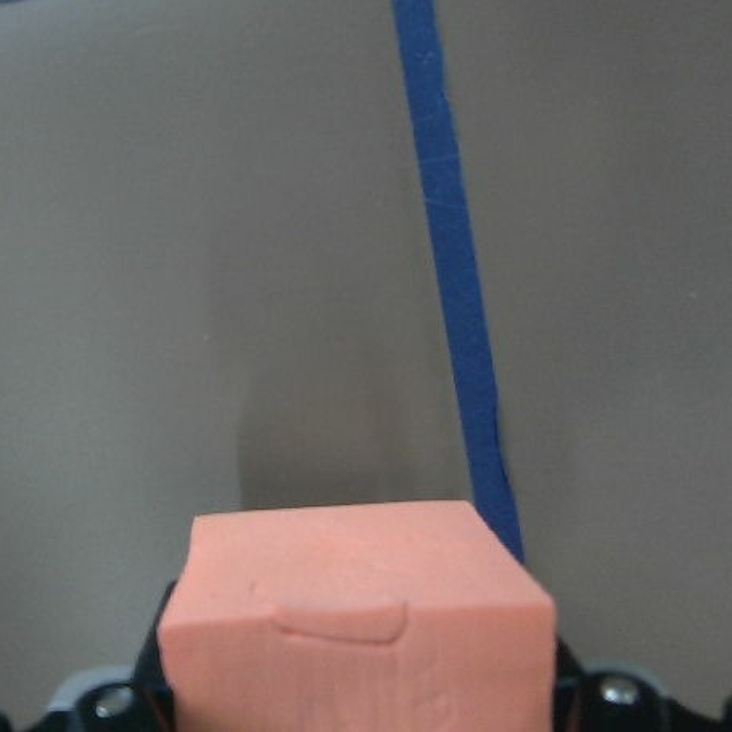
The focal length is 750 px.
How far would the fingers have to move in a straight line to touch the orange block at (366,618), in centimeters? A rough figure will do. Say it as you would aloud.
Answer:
four centimetres
